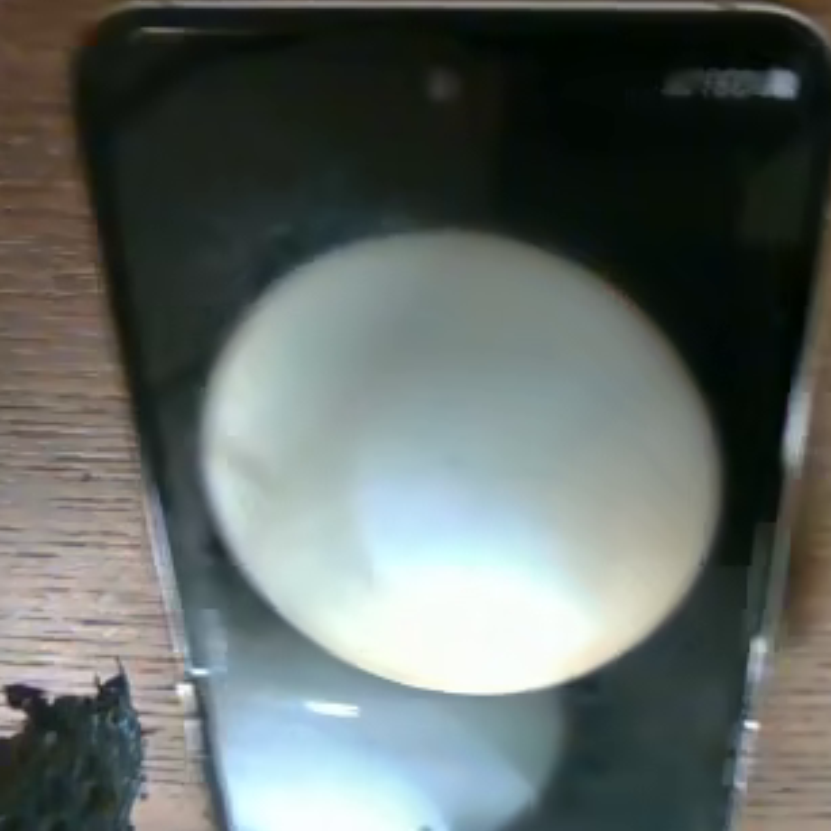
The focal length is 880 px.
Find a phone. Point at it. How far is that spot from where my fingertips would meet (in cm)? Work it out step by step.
Where the fingertips would meet: at (523, 759), depth ≈ 9.5 cm
Phone: at (599, 794), depth ≈ 11.4 cm
Forward = object depth - fingertip depth = 11.4 - 9.5 = 1.9 cm
Right of the fingertips ≈ 1.0 cm
Down from the fingertips ≈ 1.1 cm
Distance = √(forward² + right² + down²) = √(1.9² + 1.0² + 1.1²) = 2.4 cm
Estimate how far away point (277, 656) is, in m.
0.108
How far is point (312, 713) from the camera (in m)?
0.112
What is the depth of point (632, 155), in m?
0.081
